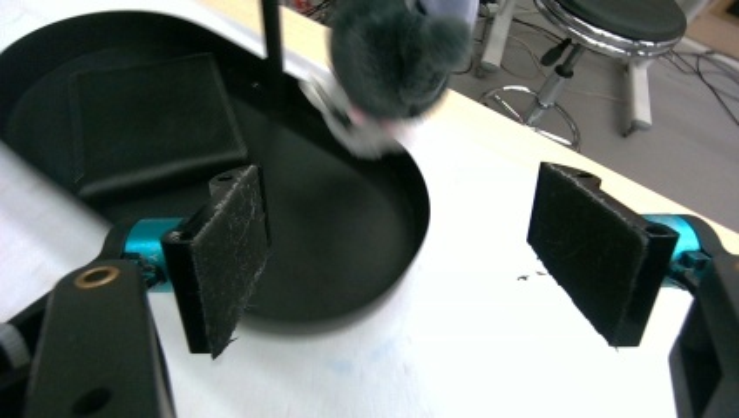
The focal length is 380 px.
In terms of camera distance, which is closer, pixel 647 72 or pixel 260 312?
pixel 260 312

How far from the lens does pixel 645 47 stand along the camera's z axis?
2.391 ft

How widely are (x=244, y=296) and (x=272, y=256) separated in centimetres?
13.8

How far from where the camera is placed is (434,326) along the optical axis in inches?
8.68

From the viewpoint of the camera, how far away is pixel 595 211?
85mm

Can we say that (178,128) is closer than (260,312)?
No

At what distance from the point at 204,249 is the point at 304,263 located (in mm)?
157

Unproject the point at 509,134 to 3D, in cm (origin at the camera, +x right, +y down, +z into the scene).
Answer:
(12.3, -6.4, 33.1)

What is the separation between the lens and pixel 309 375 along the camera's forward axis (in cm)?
19.6

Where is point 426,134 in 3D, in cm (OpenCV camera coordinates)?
(4.6, -5.9, 30.4)

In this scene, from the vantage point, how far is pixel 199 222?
7.6cm

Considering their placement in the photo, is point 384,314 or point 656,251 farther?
point 384,314

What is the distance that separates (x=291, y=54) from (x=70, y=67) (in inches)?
6.52

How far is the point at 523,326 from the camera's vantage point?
23.0 centimetres

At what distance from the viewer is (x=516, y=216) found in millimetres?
274

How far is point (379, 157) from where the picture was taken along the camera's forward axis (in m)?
0.27

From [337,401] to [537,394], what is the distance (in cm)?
11.1

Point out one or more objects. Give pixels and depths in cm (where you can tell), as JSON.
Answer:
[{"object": "dark fluffy toy", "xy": [393, 58]}, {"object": "oval black tray", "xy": [410, 199], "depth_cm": 25.1}]
